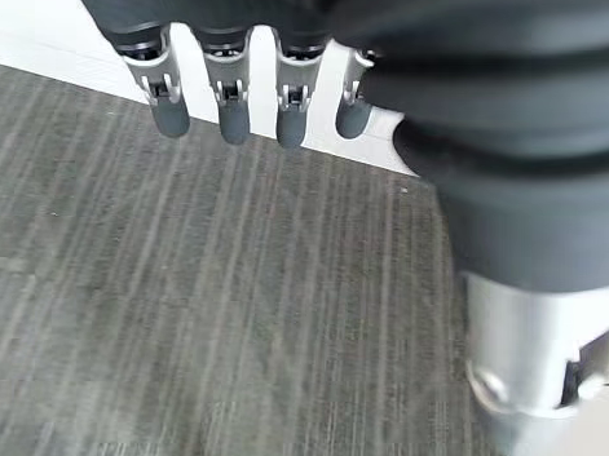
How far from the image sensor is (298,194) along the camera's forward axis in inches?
32.20

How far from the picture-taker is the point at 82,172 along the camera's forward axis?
723 millimetres

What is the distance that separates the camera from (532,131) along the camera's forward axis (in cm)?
4.6

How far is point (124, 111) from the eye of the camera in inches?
31.06

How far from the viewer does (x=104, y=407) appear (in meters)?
0.601

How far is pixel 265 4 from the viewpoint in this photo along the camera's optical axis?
0.238 feet

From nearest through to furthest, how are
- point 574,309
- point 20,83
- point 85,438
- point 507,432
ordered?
point 574,309, point 507,432, point 85,438, point 20,83

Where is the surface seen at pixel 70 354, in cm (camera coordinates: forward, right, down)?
(61.4, -36.3, 19.6)

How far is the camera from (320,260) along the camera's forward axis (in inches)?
30.54

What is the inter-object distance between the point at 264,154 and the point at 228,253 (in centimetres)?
23.2

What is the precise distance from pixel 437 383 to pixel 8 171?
0.856m

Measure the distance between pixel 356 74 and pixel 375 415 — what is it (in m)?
0.701

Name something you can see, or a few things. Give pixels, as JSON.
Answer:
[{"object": "grey striped floor", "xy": [129, 313]}]

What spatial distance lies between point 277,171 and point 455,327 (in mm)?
470

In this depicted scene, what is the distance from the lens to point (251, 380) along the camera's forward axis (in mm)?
667

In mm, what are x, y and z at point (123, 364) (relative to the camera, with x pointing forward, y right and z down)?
(628, -287, 215)

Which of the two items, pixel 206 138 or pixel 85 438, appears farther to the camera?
pixel 206 138

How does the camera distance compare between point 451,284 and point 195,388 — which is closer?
point 195,388
